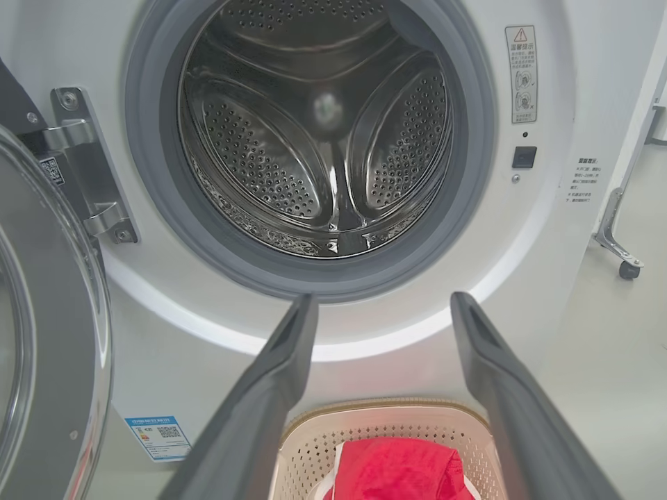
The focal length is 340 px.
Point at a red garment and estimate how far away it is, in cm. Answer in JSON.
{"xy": [394, 467], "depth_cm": 38.8}
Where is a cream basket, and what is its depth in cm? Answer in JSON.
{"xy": [444, 422], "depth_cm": 46.0}
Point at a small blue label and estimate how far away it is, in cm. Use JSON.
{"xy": [160, 435], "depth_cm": 44.6}
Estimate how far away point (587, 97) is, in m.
0.276
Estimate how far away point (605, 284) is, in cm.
96.3
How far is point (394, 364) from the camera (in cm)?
41.7
